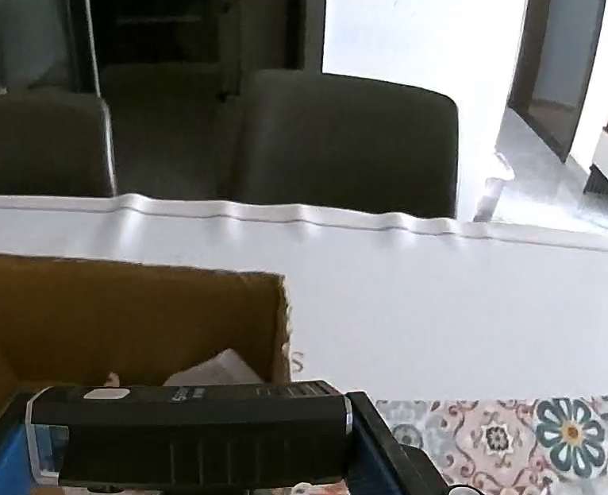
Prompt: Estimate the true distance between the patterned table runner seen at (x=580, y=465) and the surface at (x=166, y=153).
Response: 2072 mm

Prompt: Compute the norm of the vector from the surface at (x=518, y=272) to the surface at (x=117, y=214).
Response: 525 mm

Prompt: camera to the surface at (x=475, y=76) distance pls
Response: 1400 mm

